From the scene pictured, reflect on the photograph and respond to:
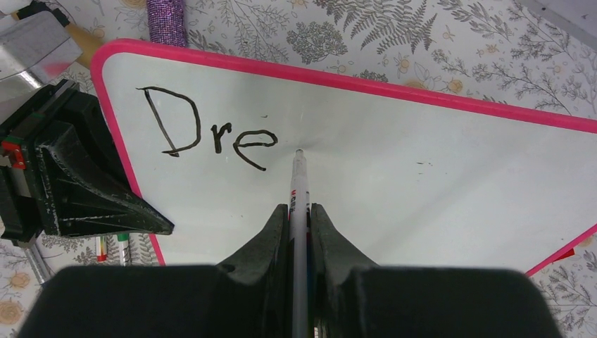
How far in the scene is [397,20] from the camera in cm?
38.1

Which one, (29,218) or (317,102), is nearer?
(317,102)

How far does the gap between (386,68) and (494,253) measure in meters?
0.242

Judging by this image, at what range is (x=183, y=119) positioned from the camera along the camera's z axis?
0.599 ft

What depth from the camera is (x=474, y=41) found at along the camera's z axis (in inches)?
15.37

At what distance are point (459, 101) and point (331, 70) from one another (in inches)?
9.10

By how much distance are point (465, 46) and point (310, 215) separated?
382 mm

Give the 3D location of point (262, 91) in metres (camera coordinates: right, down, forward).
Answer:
(-0.021, -0.044, 0.168)

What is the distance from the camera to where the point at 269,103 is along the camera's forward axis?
173 mm

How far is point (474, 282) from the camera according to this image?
33 mm

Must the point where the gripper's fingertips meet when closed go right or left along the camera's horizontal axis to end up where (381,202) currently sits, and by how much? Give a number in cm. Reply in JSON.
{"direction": "right", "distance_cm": 5.9}

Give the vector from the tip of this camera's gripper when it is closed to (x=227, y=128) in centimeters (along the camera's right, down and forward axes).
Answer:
(-4.5, -4.5, 3.6)

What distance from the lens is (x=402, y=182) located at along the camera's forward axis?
208 millimetres

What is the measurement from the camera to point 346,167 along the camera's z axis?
0.664 ft

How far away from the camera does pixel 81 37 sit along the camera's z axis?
1.051ft

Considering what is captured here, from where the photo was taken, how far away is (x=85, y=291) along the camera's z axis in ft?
0.106

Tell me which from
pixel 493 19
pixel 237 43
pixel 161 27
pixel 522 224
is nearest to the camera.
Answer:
pixel 522 224

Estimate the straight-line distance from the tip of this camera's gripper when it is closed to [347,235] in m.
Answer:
0.114

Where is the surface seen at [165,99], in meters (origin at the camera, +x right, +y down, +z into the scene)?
(-0.078, -0.042, 0.174)

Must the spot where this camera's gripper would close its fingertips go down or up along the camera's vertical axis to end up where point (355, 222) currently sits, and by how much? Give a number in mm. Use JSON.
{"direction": "down", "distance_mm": 21}

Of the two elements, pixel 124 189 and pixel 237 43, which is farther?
pixel 237 43

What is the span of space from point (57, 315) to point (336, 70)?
38.0 centimetres

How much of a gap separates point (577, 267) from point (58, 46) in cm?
59.2

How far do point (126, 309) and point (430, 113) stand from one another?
17.4 centimetres

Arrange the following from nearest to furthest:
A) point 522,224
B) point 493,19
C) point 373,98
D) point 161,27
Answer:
point 373,98 → point 522,224 → point 161,27 → point 493,19

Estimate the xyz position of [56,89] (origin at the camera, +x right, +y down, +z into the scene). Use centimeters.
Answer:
(-16.8, -5.7, 20.7)

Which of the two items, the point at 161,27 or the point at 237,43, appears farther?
the point at 237,43
